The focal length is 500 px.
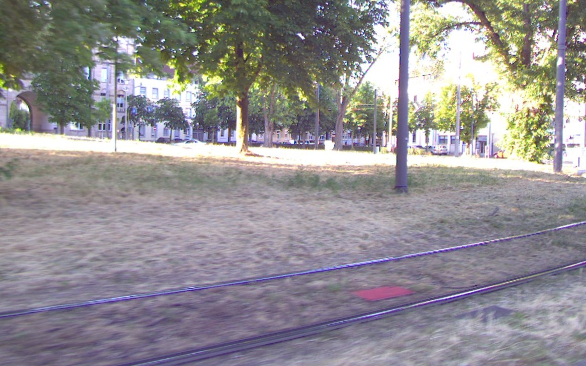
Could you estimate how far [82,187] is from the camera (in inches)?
358

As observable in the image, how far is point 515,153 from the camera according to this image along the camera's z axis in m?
29.8

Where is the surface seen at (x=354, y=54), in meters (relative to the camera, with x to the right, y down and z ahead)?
(2.29, -4.59, 18.21)

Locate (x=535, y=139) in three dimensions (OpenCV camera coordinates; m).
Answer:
(14.22, -2.47, 29.47)

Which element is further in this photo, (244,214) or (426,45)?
(426,45)

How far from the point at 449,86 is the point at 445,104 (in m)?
5.90

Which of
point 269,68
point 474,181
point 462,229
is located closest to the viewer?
point 462,229

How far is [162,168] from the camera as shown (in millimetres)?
13254

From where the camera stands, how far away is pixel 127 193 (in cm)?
914

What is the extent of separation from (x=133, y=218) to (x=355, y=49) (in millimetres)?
13549

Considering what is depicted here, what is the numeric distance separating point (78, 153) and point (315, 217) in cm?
1060

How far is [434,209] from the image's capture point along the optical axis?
10.1m

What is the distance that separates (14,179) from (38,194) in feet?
5.80

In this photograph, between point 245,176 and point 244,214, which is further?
point 245,176

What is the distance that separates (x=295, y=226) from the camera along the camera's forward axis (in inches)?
307

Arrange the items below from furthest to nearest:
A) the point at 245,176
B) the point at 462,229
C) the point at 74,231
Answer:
1. the point at 245,176
2. the point at 462,229
3. the point at 74,231

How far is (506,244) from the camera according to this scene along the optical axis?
25.3 feet

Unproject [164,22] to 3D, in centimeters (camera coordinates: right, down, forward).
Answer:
(-202, -242, 759)

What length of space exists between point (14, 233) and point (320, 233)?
13.5 ft

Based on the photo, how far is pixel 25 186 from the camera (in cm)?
890

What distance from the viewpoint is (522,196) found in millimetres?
12758

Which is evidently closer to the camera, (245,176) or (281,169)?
(245,176)

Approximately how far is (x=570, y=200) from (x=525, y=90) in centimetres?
1708
